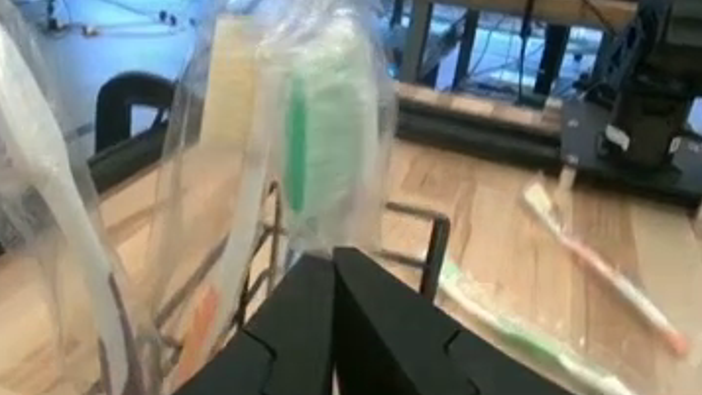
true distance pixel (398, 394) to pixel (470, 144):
21.4 in
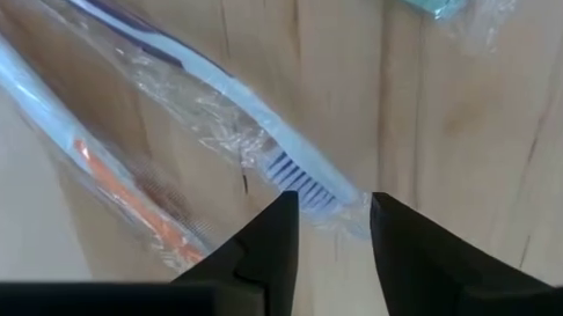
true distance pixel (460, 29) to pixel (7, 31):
5.4 in
